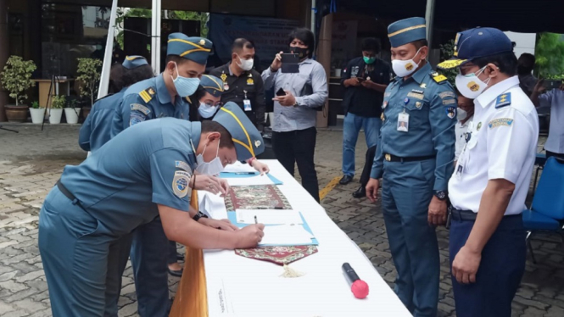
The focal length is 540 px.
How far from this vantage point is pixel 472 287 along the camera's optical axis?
7.76 feet

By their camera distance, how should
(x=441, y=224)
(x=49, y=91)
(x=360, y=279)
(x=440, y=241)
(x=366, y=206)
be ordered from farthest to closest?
1. (x=49, y=91)
2. (x=366, y=206)
3. (x=440, y=241)
4. (x=441, y=224)
5. (x=360, y=279)

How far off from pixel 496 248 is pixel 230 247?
3.70 ft

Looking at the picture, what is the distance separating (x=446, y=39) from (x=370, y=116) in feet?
22.4

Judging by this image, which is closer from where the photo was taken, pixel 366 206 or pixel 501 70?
pixel 501 70

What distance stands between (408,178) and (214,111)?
1827 mm

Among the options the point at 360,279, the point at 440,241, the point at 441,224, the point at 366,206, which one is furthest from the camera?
the point at 366,206

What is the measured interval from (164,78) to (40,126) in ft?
30.2

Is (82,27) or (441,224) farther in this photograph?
(82,27)

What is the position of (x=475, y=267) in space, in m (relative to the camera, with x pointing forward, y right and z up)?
(2.30, 0.82, -0.46)

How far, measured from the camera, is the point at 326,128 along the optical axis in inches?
499

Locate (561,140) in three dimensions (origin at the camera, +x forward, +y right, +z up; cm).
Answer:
(569, 294, 19)

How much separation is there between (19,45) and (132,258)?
1099 cm

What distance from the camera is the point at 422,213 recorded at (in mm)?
3221

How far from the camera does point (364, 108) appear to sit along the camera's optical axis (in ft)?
22.7

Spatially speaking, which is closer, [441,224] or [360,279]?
[360,279]

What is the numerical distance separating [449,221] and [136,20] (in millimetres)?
11317

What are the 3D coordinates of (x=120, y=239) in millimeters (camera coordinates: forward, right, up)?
(2635, -782, -393)

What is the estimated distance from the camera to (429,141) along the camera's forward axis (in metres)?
3.20

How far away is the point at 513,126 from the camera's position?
2.15m

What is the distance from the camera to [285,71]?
16.7 feet

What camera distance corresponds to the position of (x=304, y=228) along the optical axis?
2.59 metres

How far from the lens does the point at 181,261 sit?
4.38 m
